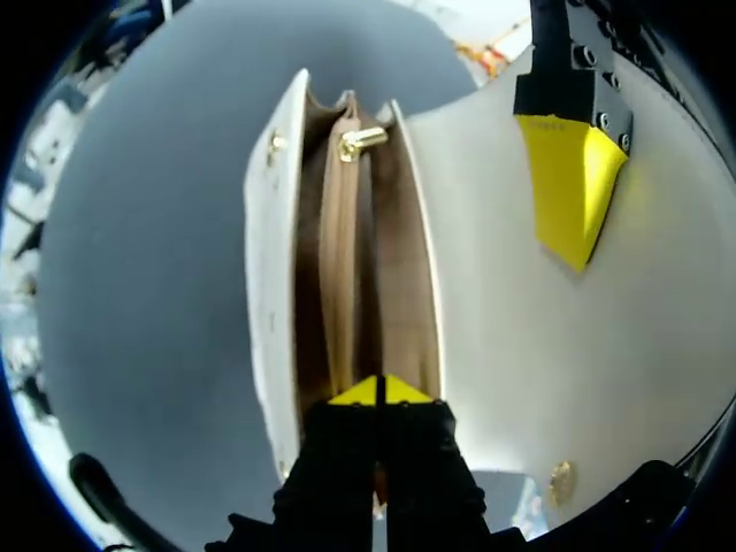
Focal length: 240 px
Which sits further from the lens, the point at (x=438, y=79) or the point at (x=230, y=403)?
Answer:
The point at (x=438, y=79).
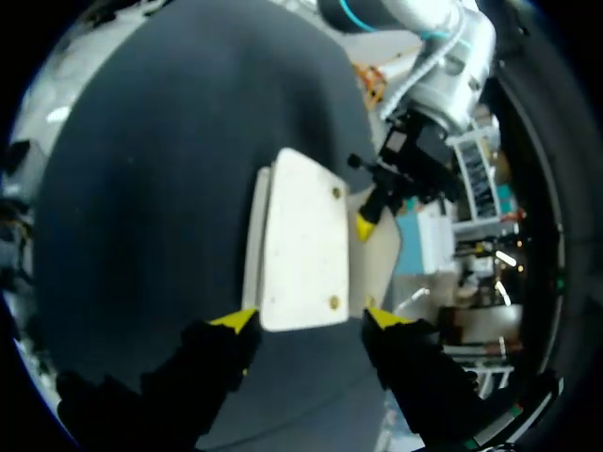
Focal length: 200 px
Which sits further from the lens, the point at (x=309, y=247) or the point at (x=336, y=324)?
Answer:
The point at (x=336, y=324).
